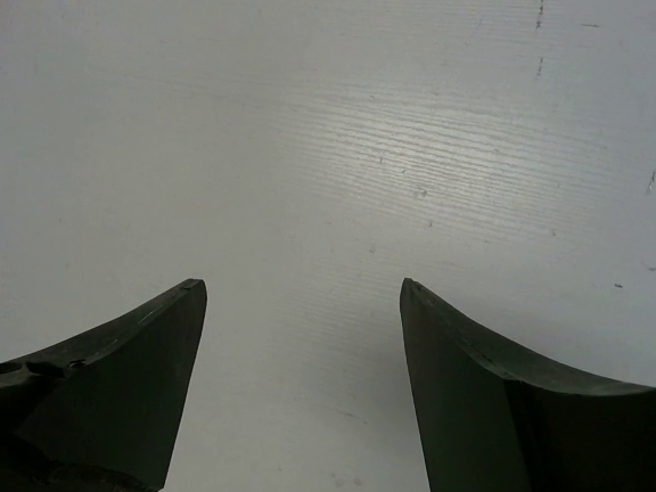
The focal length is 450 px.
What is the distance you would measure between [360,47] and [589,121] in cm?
16.9

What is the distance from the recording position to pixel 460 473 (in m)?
0.089

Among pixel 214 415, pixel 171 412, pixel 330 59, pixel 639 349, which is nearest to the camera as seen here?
pixel 171 412

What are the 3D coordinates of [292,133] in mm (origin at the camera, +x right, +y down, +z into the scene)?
(-29, -89, 355)

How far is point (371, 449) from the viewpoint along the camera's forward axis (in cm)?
34.2

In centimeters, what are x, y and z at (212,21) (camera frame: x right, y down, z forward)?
(-9.8, -19.1, 37.3)

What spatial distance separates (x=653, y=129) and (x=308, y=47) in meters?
0.247

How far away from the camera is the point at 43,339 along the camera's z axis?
435mm

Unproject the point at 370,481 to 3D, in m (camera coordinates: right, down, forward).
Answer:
(0.033, 0.181, 0.343)

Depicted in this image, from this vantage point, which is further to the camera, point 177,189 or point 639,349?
point 177,189

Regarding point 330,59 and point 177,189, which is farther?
point 177,189

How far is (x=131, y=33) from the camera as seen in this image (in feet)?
1.301

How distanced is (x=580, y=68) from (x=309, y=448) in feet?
1.117

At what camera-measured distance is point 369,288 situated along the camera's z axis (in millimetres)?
340

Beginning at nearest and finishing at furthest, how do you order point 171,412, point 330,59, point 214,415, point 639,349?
point 171,412
point 639,349
point 330,59
point 214,415

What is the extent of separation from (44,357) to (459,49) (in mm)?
321

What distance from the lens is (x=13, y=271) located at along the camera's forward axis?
445mm

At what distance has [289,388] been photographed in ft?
1.183

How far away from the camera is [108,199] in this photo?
40.8 centimetres

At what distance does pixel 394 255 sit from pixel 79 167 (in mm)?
309

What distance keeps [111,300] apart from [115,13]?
0.869 ft

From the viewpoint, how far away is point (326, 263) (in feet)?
1.147

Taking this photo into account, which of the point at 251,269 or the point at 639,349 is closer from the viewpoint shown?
the point at 639,349
